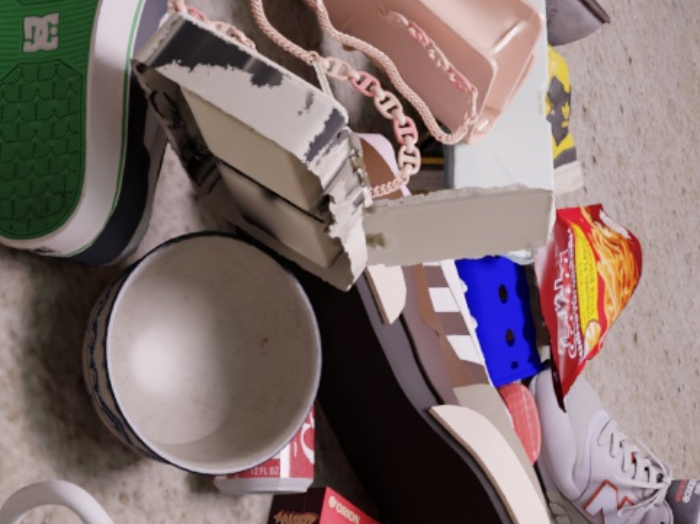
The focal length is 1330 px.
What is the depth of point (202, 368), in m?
0.621
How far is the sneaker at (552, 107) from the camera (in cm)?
96.1
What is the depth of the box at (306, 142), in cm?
59.1
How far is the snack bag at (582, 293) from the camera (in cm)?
98.2
